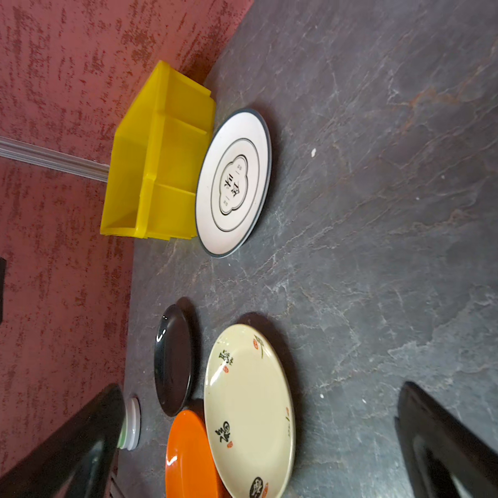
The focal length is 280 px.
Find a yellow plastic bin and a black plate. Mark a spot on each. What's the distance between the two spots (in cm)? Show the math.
Yellow plastic bin: pixel (162, 135), depth ≈ 40.4 cm
Black plate: pixel (174, 336), depth ≈ 45.7 cm
Difference in the image plane ≈ 28.7 cm
Depth difference = 45.7 - 40.4 = 5.3 cm
Total distance = √(difference in the image plane² + depth difference²) = √(28.7² + 5.3²) = 29.2 cm
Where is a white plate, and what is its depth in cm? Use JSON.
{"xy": [234, 173], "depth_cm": 37.7}
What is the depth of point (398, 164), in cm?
20.0
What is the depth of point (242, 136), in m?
0.371
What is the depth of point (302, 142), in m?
0.286
